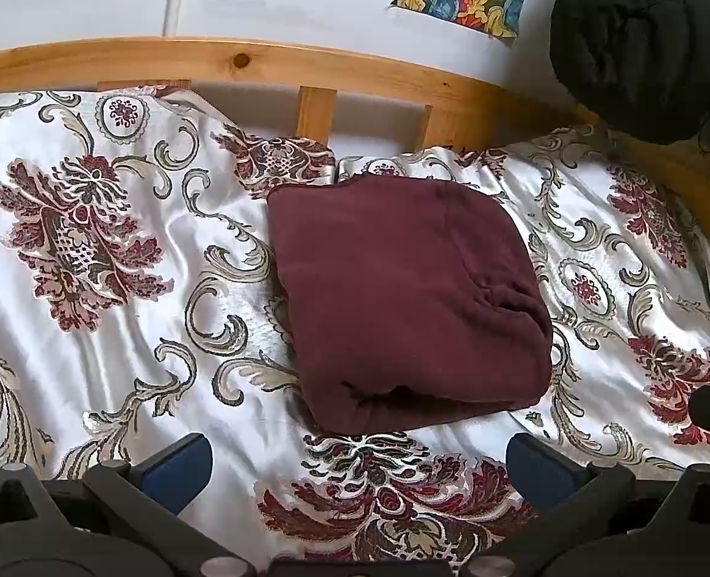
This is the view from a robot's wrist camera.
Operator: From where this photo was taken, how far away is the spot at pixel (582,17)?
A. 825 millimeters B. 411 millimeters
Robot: B
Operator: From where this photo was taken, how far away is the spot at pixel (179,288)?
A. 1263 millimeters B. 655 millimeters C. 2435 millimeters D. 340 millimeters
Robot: D
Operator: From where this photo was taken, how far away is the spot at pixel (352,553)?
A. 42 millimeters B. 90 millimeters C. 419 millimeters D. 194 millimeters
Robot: D
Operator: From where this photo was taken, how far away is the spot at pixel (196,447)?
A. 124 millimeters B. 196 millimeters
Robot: A
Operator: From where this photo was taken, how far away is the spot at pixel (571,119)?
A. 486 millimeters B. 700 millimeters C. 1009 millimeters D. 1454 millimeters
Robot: B
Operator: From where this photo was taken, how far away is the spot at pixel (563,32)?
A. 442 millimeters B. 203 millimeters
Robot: A
